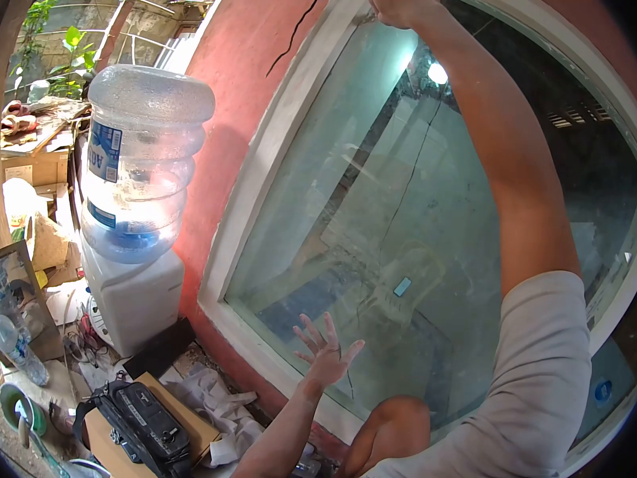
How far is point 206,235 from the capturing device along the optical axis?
0.583 m

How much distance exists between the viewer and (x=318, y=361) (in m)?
0.486

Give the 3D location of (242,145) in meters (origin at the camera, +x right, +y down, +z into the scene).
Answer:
(-0.159, -0.199, 0.477)

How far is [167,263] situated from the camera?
517mm

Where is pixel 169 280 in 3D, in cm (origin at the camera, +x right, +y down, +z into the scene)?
(-36.6, 10.6, 51.8)

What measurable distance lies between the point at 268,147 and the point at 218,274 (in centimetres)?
36.3

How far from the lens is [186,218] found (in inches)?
24.71

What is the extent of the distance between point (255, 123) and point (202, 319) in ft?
1.945

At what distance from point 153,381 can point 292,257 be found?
1.417m

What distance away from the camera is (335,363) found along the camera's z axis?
45.8 cm

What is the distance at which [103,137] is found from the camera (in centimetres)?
24.4

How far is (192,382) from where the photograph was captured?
0.582m

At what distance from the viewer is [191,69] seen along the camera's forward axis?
1.624ft

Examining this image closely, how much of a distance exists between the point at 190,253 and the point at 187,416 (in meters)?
0.458

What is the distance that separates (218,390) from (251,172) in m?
0.603

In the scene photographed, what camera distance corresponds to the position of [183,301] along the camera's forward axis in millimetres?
724

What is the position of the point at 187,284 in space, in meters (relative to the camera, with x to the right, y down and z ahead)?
(-0.410, 0.148, 0.685)
